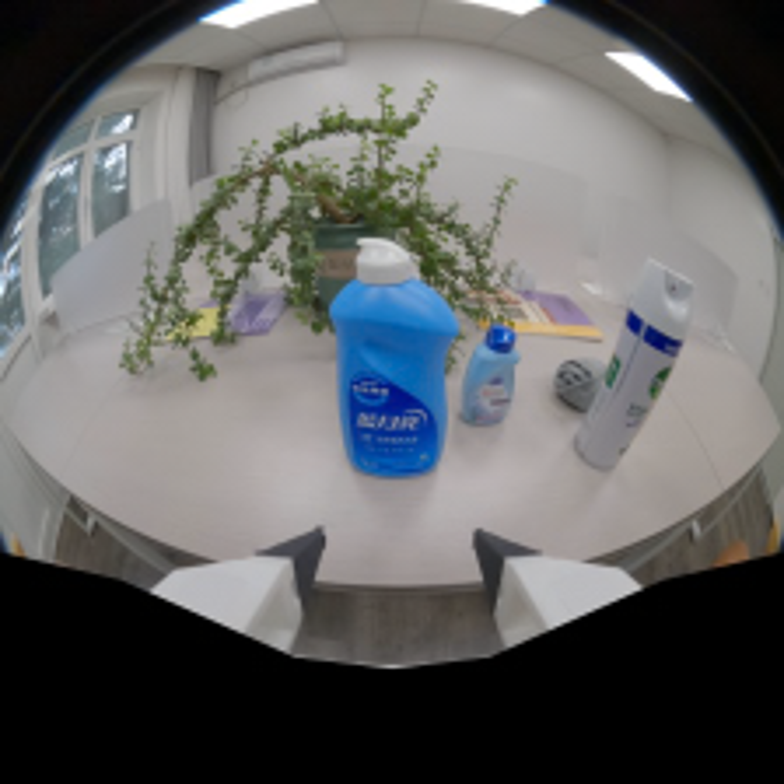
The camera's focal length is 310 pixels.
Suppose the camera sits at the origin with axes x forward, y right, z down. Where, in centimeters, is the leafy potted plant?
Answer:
41.0, -10.2, -29.3
